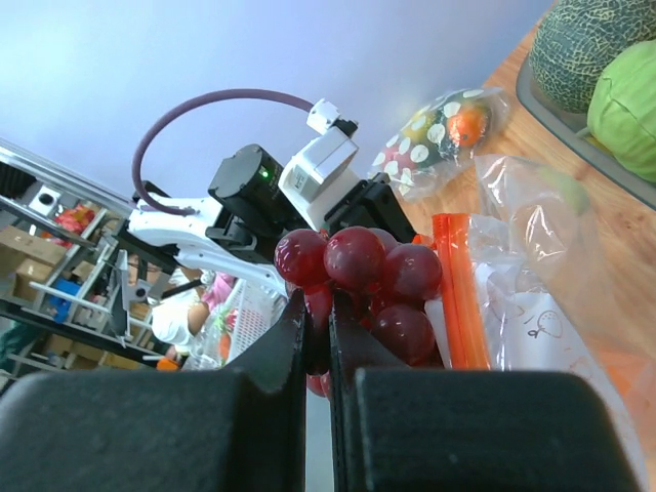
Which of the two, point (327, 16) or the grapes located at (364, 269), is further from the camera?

Point (327, 16).

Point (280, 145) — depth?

805 mm.

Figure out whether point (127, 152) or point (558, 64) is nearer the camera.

Point (558, 64).

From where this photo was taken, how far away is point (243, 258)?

453 mm.

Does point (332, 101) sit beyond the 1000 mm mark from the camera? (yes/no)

No.

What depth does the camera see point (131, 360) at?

4169 mm.

